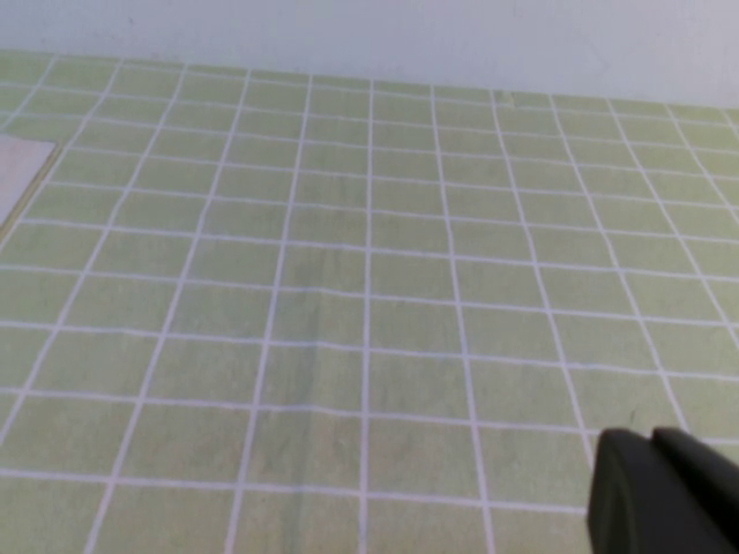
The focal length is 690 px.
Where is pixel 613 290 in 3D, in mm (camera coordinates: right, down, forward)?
(132, 2, 364)

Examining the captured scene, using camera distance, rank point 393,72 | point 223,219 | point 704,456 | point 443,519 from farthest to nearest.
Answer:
point 393,72
point 223,219
point 443,519
point 704,456

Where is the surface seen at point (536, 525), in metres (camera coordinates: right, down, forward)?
(0.065, 0.089, 0.260)

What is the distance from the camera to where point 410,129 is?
1.480ft

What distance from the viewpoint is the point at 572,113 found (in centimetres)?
49.7

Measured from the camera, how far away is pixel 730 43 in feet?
1.610

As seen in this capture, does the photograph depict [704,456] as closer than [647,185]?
Yes

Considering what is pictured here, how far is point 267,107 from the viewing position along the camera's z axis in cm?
44.5

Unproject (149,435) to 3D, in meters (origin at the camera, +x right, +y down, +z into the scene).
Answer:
(-0.079, 0.056, 0.262)

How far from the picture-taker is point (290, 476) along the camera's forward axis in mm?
259

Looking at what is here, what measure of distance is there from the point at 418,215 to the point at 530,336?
0.319 feet

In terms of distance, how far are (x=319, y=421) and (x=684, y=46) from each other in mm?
393

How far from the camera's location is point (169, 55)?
18.93 inches

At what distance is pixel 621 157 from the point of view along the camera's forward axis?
0.462 m

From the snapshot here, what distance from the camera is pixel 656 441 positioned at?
108 mm

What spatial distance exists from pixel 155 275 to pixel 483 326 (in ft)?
0.510

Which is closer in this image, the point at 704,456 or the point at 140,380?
the point at 704,456

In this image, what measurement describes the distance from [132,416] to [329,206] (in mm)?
163

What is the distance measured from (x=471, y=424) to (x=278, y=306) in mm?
101

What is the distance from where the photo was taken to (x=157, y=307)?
309mm

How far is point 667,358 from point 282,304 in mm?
185

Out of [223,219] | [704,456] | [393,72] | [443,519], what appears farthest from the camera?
[393,72]

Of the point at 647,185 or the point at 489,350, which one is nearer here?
the point at 489,350
